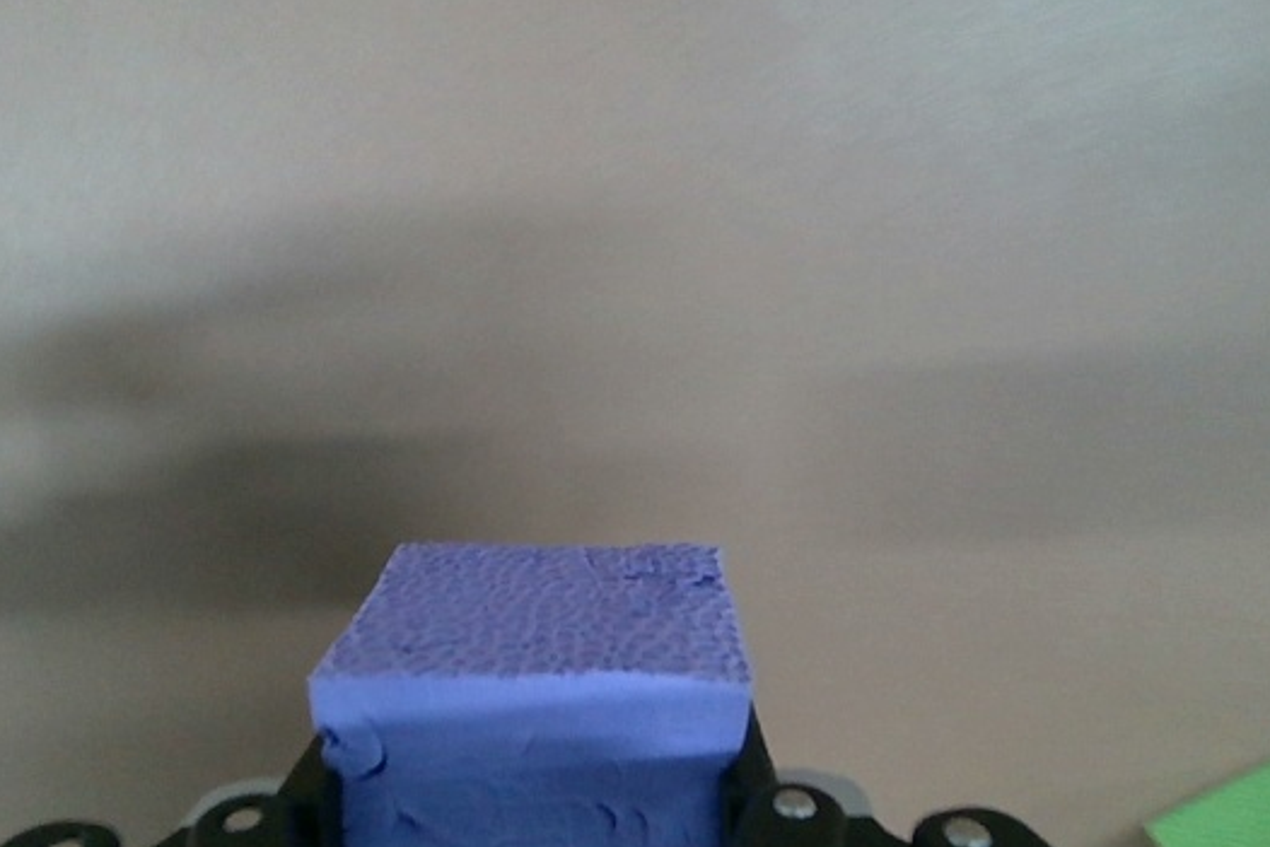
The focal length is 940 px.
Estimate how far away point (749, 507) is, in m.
0.348
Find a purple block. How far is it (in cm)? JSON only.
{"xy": [532, 710], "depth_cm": 12.3}
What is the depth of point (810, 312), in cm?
33.0
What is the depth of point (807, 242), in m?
0.325
